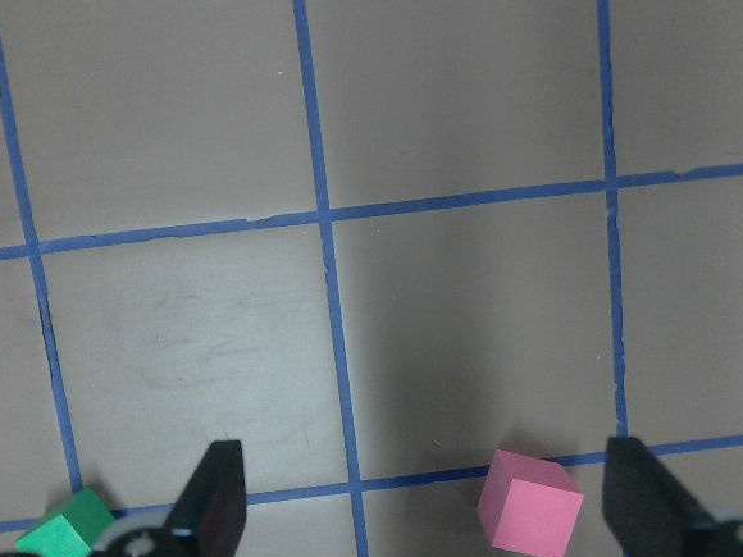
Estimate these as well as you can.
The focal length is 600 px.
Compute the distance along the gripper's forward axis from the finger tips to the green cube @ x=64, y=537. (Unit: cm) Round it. 27 centimeters
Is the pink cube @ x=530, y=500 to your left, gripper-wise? no
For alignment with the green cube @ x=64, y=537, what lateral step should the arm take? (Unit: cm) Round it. left: 27 centimeters
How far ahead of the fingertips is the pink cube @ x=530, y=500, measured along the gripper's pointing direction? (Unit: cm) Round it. 29 centimeters
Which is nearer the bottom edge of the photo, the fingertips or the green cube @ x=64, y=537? the green cube @ x=64, y=537
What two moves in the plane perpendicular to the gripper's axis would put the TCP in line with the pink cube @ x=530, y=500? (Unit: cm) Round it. right: 10 centimeters, then down: 18 centimeters
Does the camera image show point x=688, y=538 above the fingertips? no
